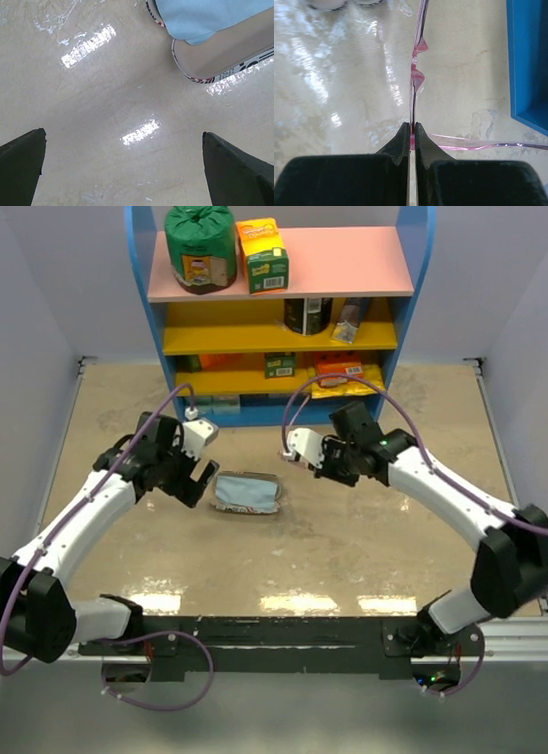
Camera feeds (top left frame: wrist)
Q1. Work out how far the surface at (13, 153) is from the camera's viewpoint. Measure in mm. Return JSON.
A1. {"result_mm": 110}

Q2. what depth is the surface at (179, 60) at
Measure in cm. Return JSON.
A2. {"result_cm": 22.4}

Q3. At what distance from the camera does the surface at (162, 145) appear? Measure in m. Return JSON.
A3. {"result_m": 0.276}

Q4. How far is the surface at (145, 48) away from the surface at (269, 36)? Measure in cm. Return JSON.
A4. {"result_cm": 10.6}

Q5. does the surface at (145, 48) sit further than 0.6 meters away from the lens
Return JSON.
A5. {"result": false}

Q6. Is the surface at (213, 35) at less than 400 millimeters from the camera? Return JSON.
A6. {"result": true}

